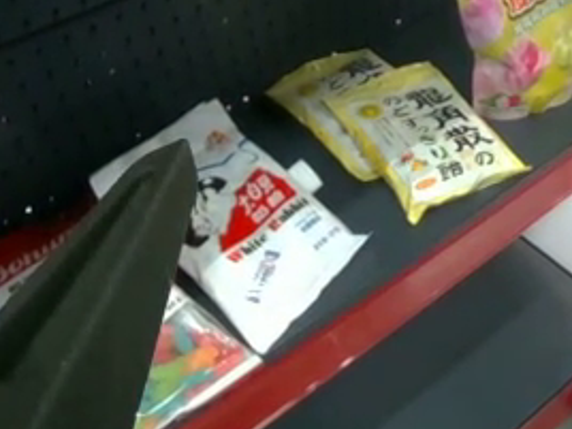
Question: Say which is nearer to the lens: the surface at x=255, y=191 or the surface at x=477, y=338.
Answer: The surface at x=255, y=191 is the nearer one.

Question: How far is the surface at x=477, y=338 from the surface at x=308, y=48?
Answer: Looks like 435 mm.

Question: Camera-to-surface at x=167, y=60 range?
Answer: Maybe 676 mm.

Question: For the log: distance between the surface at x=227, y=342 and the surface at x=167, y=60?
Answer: Roughly 284 mm in a straight line.

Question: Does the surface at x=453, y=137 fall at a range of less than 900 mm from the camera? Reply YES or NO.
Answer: YES

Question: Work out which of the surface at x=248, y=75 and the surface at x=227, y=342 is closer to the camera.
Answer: The surface at x=227, y=342 is nearer the lens.

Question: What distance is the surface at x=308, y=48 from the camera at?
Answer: Its depth is about 748 mm.

